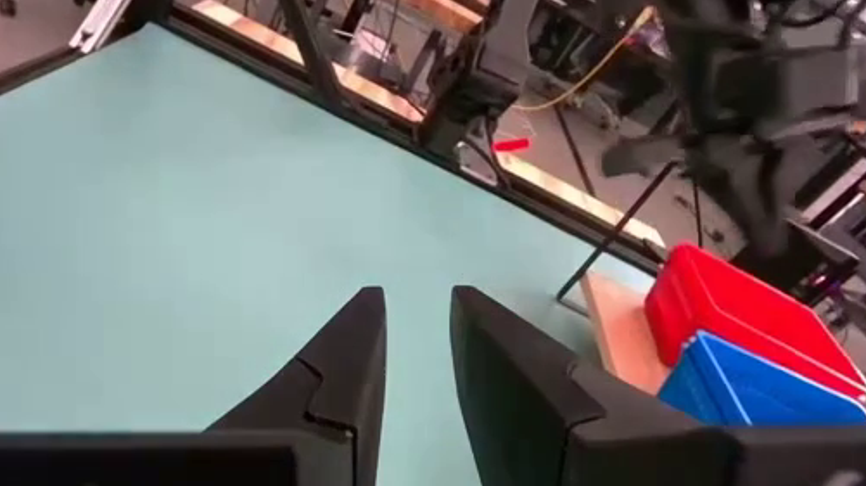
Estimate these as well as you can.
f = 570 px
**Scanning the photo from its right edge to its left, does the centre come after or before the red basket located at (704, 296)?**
after

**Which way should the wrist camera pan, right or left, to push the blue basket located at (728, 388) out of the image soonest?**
left

